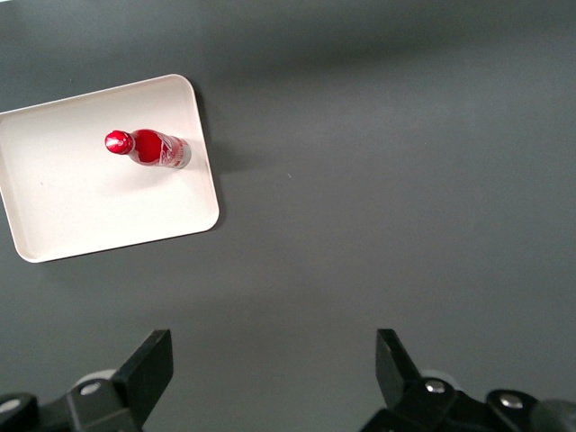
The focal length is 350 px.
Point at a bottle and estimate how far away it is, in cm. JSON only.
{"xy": [148, 148], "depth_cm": 46.9}
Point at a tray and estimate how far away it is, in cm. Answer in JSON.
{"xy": [76, 198], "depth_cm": 61.4}
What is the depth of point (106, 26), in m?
0.582
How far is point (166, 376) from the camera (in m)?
0.134
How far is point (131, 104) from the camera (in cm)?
59.4
